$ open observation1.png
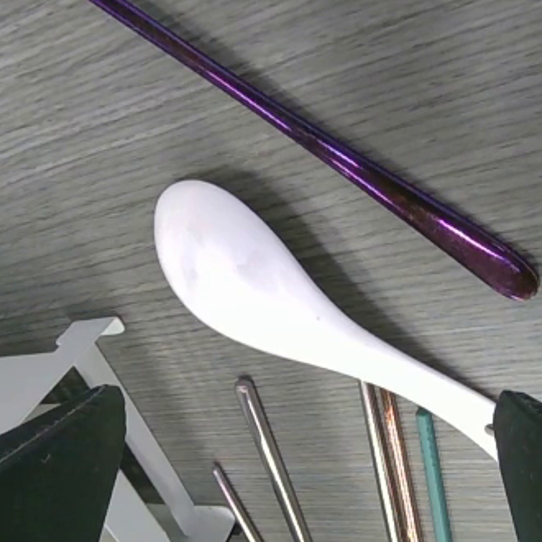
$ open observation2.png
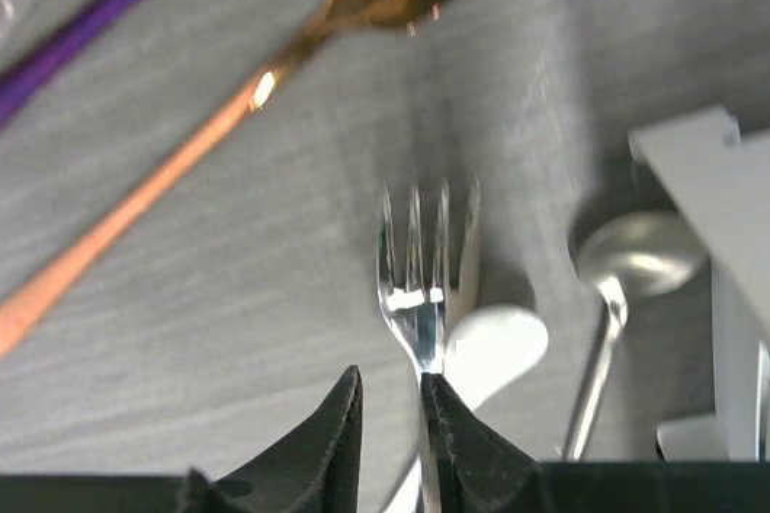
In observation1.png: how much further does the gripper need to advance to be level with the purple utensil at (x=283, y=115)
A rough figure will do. ~2 in
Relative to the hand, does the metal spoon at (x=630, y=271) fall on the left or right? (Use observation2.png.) Right
